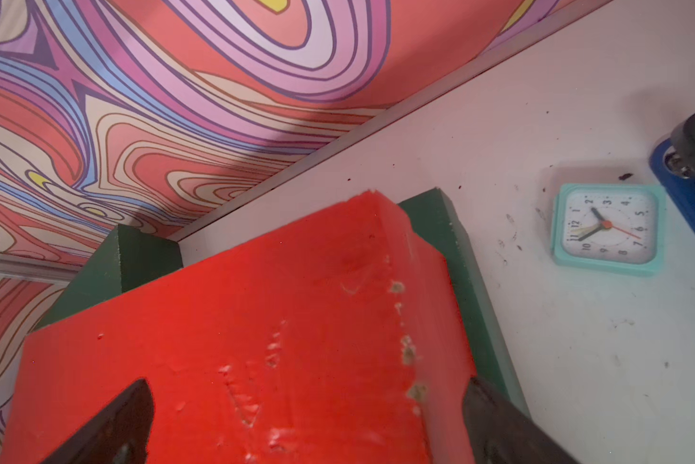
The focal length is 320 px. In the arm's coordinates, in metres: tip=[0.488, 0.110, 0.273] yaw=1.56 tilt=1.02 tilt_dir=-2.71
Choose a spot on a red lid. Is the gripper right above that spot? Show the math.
Red lid: pixel (239, 374)
Spot straight below the gripper: (339, 393)
Offset right in the image ≈ -0.048 m
Offset up in the image ≈ 0.004 m
Image right, in the arm's axes = (cos(yaw), sin(yaw)) = (cos(1.56), sin(1.56)) = (0.011, 1.000)
Image up, in the arm's axes = (-sin(yaw), cos(yaw)) = (-1.000, 0.011)
Move = offset right × image right + offset up × image up = -0.048 × (0.011, 1.000) + 0.004 × (-1.000, 0.011) = (-0.005, -0.048) m
New position = tip + move = (0.488, 0.110) + (-0.005, -0.048) = (0.483, 0.062) m
Length of the move = √((-0.005)² + (-0.048)²) = 0.048 m
Lined up (within 0.02 m)? 0.048 ≥ 0.02, so no
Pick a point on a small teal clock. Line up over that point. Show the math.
Small teal clock: pixel (607, 229)
Spot straight below the gripper: (339, 393)
Offset right in the image ≈ 0.117 m
Offset up in the image ≈ 0.098 m
Image right, in the arm's axes = (cos(yaw), sin(yaw)) = (cos(1.56), sin(1.56)) = (0.011, 1.000)
Image up, in the arm's axes = (-sin(yaw), cos(yaw)) = (-1.000, 0.011)
Move = offset right × image right + offset up × image up = 0.117 × (0.011, 1.000) + 0.098 × (-1.000, 0.011) = (-0.097, 0.118) m
New position = tip + move = (0.488, 0.110) + (-0.097, 0.118) = (0.391, 0.228) m
Length of the move = √((-0.097)² + 0.118²) = 0.153 m
Lined up before the move (within 0.02 m)? 0.153 ≥ 0.02, so no
